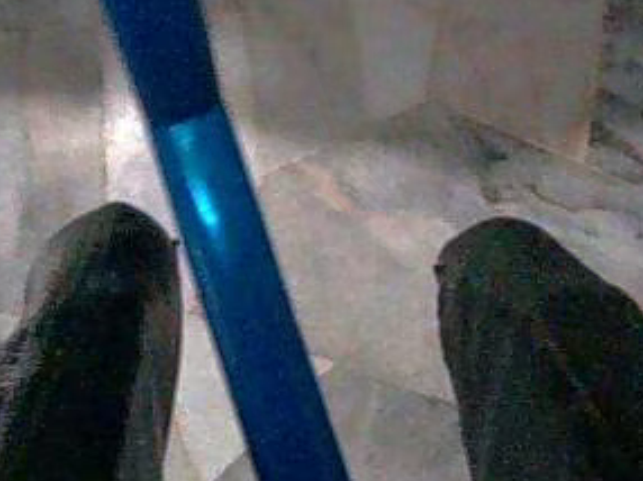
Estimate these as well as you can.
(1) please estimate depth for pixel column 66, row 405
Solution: approximately 2.5 inches
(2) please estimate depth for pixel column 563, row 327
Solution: approximately 3.0 inches
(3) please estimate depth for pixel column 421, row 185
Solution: approximately 34.4 inches
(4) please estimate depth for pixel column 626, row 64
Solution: approximately 39.6 inches
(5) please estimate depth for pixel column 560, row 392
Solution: approximately 2.8 inches
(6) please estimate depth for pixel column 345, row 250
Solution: approximately 32.5 inches
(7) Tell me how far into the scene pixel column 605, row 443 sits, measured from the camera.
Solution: approximately 2.6 inches
